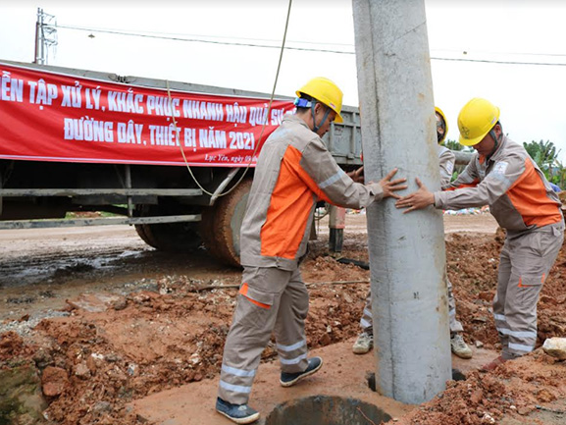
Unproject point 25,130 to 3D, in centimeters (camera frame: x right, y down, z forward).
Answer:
(-251, -81, 490)

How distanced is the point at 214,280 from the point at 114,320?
1.71 m

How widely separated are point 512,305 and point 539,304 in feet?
7.39

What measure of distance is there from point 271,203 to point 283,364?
117 cm

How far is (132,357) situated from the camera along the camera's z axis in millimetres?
3839

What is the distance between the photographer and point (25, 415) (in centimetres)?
330

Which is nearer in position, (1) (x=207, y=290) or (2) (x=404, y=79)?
(2) (x=404, y=79)

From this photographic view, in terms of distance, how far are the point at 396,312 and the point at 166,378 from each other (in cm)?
191

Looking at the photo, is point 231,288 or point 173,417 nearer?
point 173,417

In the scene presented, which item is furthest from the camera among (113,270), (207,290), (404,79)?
(113,270)

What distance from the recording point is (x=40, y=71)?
4.93 m

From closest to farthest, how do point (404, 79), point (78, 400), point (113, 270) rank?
point (404, 79) → point (78, 400) → point (113, 270)

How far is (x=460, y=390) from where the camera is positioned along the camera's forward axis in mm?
2555

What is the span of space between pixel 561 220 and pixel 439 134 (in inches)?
47.6

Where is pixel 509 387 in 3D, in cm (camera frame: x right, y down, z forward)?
(118, 91, 252)

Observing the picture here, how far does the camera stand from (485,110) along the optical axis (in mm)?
3314

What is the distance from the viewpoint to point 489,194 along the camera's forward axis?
10.4 feet

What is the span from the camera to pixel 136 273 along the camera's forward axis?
616cm

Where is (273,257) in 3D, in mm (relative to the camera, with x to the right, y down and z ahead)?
(-56, 262, 2857)

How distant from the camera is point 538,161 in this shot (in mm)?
23018

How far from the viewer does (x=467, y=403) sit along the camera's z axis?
2.38 m

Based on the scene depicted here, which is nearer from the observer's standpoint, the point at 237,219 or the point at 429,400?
the point at 429,400

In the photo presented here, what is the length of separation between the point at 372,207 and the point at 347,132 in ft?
14.9
